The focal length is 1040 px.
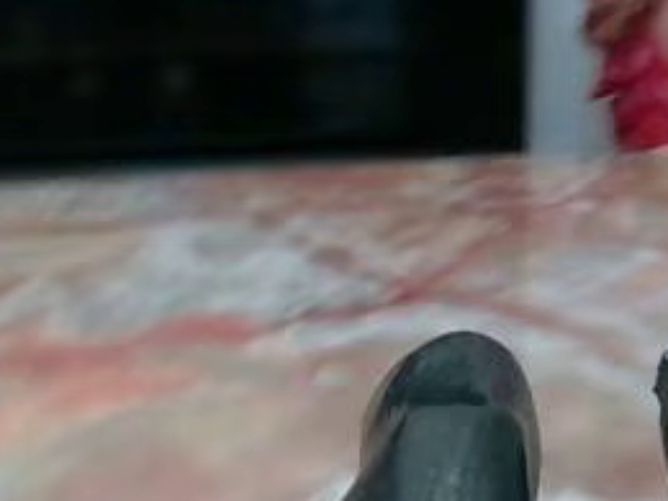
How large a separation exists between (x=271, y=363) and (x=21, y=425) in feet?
0.367

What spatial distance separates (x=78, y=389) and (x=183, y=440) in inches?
2.98

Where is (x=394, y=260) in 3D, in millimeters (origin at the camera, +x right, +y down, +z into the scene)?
(37, 7, 623)

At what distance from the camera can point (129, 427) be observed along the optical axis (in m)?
0.431

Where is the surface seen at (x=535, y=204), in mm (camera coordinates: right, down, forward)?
(149, -34, 763)

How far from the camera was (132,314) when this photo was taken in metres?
0.559

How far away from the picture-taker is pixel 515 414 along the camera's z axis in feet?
0.268

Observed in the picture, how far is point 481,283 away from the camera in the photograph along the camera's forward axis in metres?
0.576

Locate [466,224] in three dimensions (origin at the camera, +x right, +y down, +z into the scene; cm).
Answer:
(8.9, -1.7, 70.0)

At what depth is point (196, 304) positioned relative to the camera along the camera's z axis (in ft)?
1.857

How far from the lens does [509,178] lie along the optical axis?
0.853 m

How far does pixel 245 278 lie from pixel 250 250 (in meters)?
0.053

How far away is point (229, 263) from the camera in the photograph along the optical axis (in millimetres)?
632

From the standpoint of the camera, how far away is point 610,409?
0.423 meters

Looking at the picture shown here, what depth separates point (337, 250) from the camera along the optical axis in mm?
645
